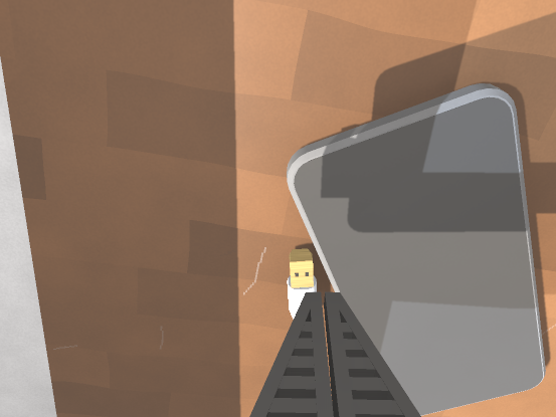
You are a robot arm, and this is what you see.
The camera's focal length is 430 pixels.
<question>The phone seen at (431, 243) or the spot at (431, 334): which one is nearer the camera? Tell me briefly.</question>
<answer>Looks like the phone seen at (431, 243).</answer>
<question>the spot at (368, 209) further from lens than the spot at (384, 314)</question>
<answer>No</answer>
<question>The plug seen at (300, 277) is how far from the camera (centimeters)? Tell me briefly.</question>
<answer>Maybe 15.0 centimeters.</answer>
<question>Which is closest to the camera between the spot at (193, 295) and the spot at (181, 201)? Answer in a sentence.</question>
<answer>The spot at (181, 201) is the nearer one.</answer>
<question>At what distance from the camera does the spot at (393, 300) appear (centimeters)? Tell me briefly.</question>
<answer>Maybe 15.7 centimeters.</answer>
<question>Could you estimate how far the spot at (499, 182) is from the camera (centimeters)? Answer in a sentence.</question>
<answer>The depth is 13.1 centimeters.</answer>
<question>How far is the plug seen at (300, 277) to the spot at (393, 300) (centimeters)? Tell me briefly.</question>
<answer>Somewhere around 3.7 centimeters.</answer>
